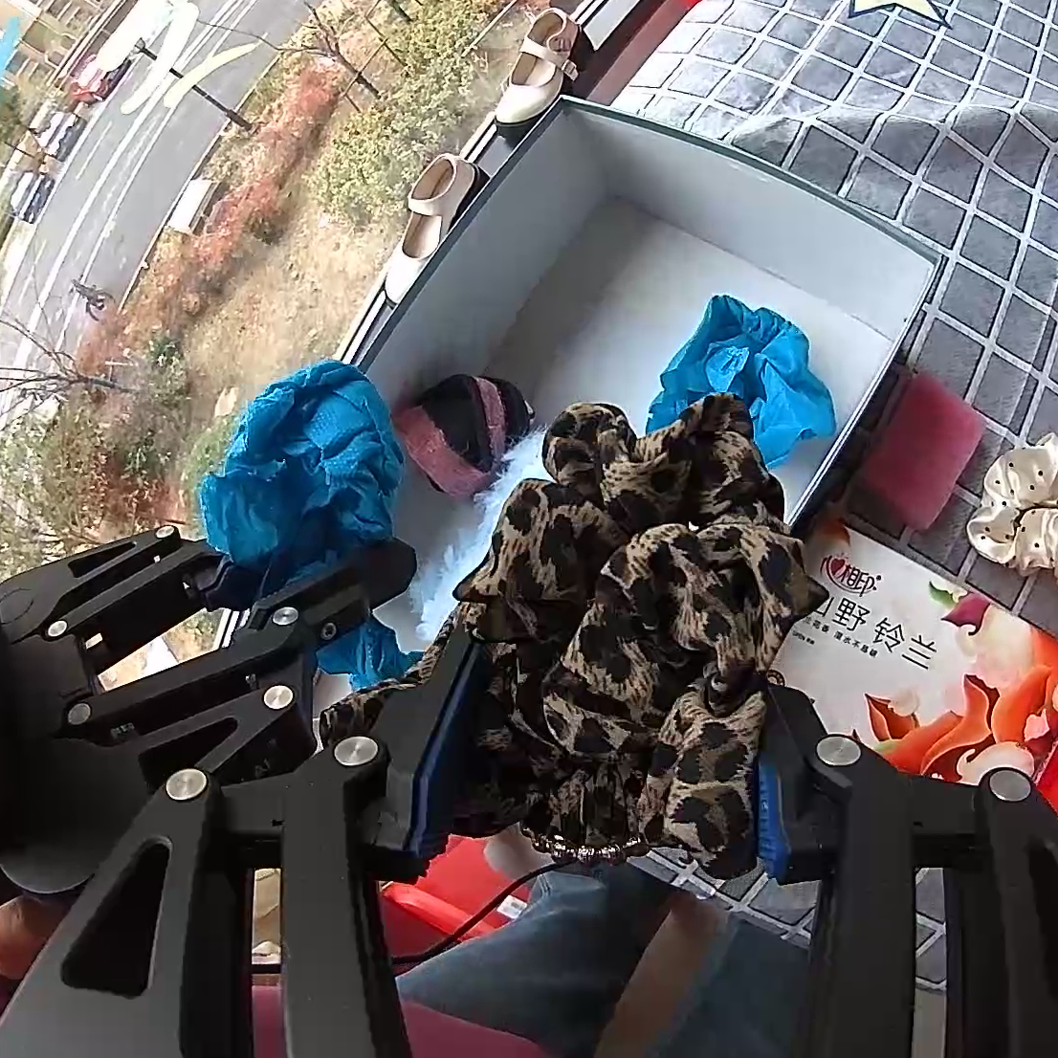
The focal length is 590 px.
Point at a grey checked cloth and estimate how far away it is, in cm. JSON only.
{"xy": [1041, 137], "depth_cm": 24.7}
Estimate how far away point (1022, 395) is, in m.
0.259
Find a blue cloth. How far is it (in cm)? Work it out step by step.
Position in the image: (748, 352)
Endpoints: (673, 359), (833, 406)
Size in pixels = sqrt((833 - 673)**2 + (406 - 359)**2) = 167 px
Physical size ~ 7.9 cm
Distance = focal length * physical size / size in pixels = 590 * 7.9 / 167 = 27.9 cm
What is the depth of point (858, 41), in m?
0.303
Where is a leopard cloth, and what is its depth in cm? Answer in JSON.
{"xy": [631, 603], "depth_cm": 9.4}
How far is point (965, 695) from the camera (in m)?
0.196
